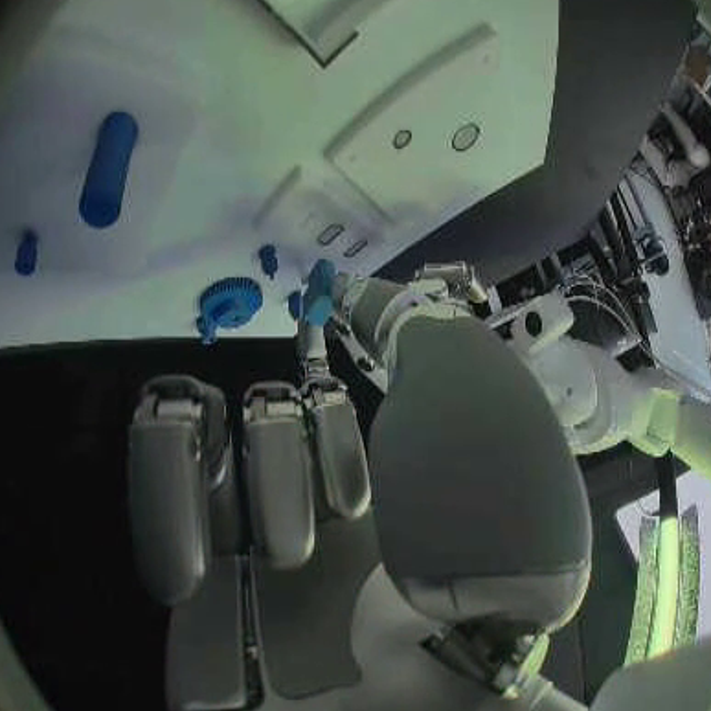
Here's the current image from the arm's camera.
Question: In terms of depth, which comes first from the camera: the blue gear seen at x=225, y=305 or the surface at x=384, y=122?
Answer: I'd say the surface at x=384, y=122.

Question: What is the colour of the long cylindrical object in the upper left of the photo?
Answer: The long cylindrical object is blue.

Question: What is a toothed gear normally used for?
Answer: Transmitting rotational motion

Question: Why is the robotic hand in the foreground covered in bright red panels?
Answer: The panels on the robotic hand are grey rather than bright red.

